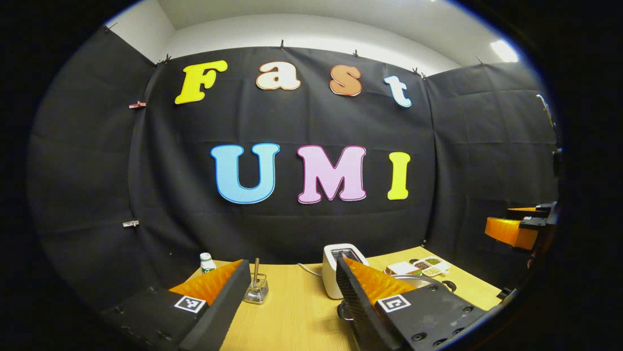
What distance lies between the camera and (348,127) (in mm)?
901

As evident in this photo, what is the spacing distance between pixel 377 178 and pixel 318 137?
0.397 meters

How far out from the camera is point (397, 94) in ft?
3.089

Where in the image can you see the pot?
[421, 281]

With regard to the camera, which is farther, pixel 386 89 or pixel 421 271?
pixel 386 89

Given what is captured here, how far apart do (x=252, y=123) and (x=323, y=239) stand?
2.514ft

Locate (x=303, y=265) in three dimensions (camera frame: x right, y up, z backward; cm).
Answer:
(-3.0, -48.3, -76.7)

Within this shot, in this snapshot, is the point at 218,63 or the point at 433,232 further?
the point at 433,232

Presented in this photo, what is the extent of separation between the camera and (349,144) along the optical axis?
906 millimetres

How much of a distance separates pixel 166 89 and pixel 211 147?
0.561 metres

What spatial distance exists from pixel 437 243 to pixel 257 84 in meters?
1.560

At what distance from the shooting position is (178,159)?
2.411 feet

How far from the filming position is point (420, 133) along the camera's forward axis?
3.213ft

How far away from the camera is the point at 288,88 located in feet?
2.767

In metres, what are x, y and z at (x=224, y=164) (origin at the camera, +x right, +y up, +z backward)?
(-0.407, 0.063, -0.792)

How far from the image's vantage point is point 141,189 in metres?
0.669

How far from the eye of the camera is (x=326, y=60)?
34.46 inches
